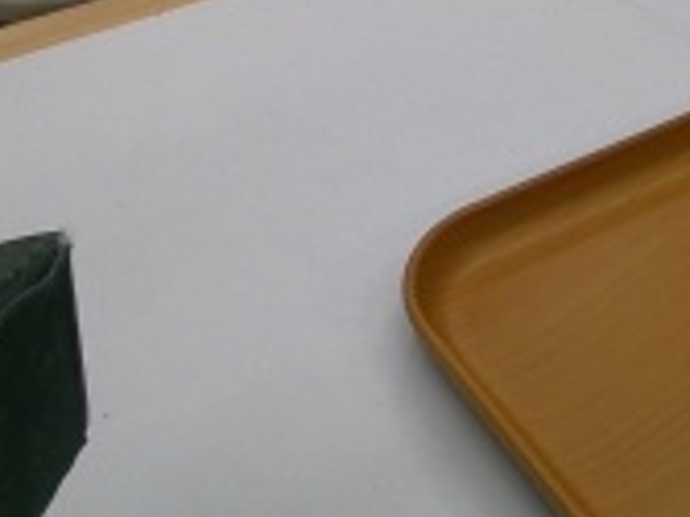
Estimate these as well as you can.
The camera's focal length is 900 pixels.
[INFO] closer to camera (pixel (x=311, y=485) vs pixel (x=59, y=399)): pixel (x=59, y=399)
[INFO] depth of pixel (x=303, y=275): 24.5 centimetres
[INFO] depth gap pixel (x=196, y=93) vs pixel (x=167, y=386): 11.5 centimetres
